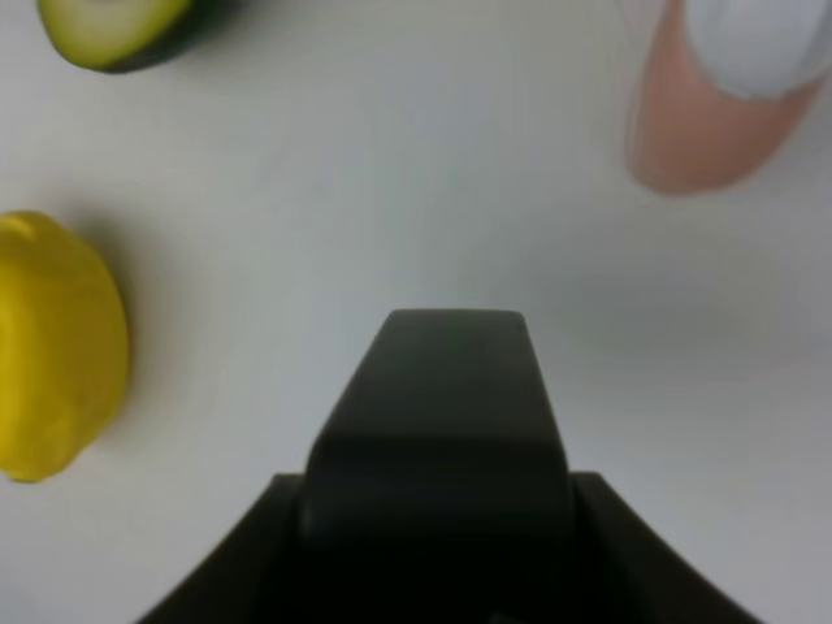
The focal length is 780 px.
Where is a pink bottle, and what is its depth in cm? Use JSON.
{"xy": [707, 104], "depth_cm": 14.7}
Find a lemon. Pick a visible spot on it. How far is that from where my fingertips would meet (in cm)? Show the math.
Where the fingertips would meet: pixel (444, 520), depth ≈ 12.0 cm
Lemon: pixel (51, 343), depth ≈ 23.4 cm
Ahead = object depth − fingertip depth = 23.4 − 12.0 = 11.4 cm
Right of the fingertips ≈ -11.2 cm
Down from the fingertips ≈ -2.3 cm
Distance = √(ahead² + right² + down²) = √(11.4² + (-11.2)² + (-2.3)²) = 16.1 cm
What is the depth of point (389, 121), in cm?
25.7
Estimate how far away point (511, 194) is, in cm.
25.2
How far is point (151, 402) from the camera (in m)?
0.29
